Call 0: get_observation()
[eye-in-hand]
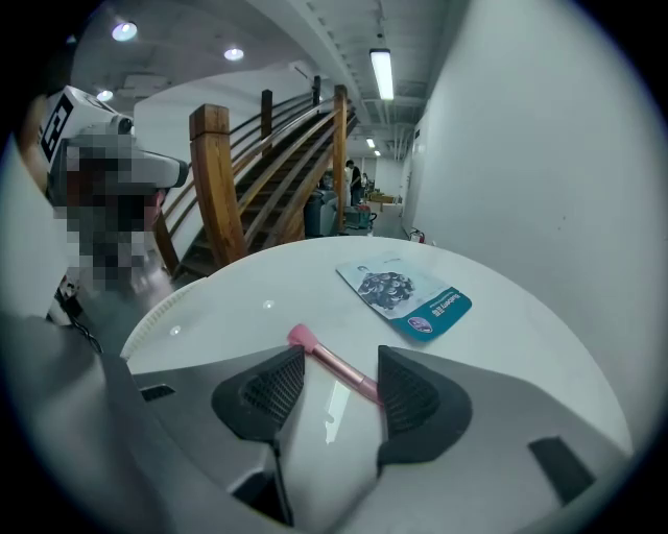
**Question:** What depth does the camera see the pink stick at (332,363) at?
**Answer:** around 108 mm

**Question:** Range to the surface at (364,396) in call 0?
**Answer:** around 92 mm

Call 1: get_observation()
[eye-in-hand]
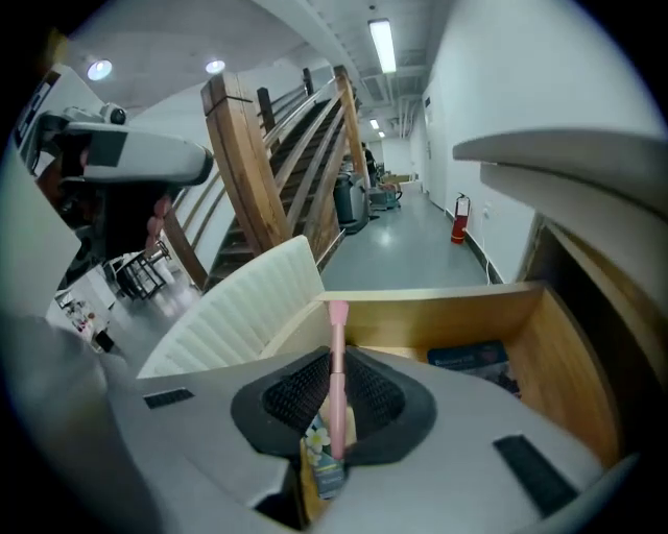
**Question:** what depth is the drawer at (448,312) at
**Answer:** around 148 mm

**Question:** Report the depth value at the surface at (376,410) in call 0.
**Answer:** around 82 mm

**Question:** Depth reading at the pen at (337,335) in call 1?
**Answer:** around 121 mm

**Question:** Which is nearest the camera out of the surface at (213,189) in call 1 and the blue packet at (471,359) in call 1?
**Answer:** the blue packet at (471,359) in call 1

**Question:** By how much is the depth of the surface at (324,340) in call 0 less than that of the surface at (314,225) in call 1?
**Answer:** 1165 mm

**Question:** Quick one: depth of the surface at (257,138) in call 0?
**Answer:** around 2137 mm

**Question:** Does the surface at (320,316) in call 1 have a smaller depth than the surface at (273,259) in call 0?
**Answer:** yes

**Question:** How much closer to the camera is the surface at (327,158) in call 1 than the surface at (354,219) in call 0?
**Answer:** 1409 mm

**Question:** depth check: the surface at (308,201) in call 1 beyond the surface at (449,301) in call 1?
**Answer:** yes

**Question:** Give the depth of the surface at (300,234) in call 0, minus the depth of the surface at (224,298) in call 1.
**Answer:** 1713 mm

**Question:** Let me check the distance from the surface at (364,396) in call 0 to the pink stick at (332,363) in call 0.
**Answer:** around 33 mm

